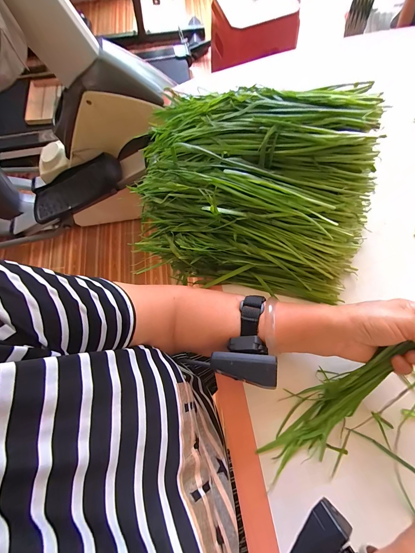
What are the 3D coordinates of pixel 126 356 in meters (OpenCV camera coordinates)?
(-0.068, 0.069, 0.203)

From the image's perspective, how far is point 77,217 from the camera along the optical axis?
3.720ft

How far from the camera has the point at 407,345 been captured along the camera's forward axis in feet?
0.80

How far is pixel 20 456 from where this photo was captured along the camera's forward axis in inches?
5.16

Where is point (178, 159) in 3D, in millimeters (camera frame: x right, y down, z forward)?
(-41, -168, 357)

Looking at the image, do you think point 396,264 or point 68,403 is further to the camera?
point 396,264

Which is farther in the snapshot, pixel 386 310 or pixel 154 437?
pixel 386 310

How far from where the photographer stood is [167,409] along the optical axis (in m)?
0.21

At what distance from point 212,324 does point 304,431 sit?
174mm

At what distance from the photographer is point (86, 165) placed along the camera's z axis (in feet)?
2.68

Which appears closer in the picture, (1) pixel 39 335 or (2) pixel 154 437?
(1) pixel 39 335

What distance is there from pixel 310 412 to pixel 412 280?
0.24 meters

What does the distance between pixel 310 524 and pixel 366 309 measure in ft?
0.67

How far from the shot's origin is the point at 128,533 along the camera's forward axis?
153mm

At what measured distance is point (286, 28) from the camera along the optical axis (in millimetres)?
1060

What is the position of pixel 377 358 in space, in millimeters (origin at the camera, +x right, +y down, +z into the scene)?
(187, 90, 252)

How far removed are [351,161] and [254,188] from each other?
0.11 m

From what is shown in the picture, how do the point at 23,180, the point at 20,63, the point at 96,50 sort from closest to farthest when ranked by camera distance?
the point at 20,63, the point at 96,50, the point at 23,180

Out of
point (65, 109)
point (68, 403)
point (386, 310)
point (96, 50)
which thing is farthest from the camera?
point (65, 109)

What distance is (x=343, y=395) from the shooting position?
27.2 centimetres

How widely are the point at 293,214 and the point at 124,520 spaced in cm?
31.4

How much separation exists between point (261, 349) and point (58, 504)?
7.58 inches

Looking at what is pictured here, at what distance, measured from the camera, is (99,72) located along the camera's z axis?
674 millimetres
